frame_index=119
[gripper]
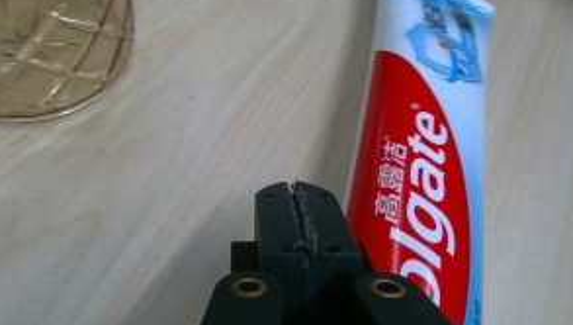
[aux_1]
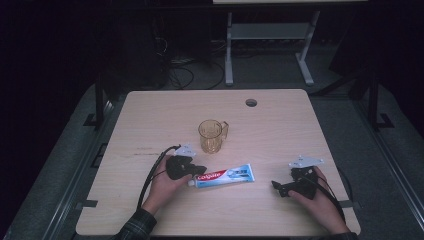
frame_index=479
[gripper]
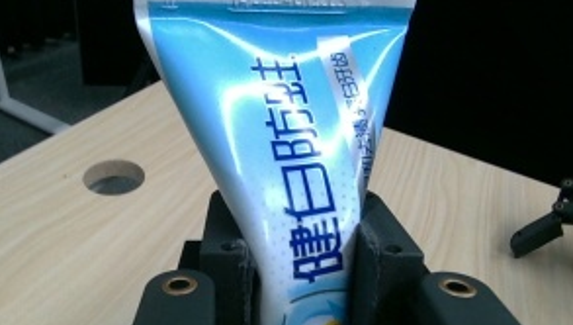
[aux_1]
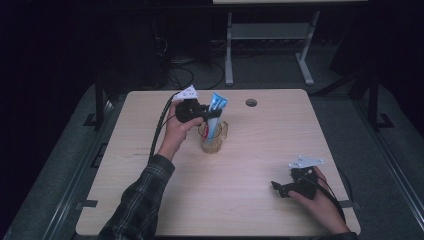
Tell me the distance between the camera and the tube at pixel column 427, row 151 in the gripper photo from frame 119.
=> About 13 cm from the camera.
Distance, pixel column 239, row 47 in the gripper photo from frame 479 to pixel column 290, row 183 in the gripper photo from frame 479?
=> 3 cm or so.
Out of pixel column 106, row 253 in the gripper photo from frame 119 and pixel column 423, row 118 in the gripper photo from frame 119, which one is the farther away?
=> My answer is pixel column 423, row 118 in the gripper photo from frame 119.
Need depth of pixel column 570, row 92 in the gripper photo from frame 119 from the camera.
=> About 20 cm from the camera.
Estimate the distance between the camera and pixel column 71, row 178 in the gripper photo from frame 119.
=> I'd estimate 12 cm.
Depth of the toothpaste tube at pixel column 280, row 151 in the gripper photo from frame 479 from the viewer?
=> Its depth is about 8 cm.
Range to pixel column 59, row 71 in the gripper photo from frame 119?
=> Close to 12 cm.
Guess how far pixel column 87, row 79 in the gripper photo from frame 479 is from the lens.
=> It's 149 cm away.
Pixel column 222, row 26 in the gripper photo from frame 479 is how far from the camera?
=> The depth is 9 cm.
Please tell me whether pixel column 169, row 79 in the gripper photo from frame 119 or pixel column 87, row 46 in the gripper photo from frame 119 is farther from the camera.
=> Pixel column 169, row 79 in the gripper photo from frame 119 is more distant.
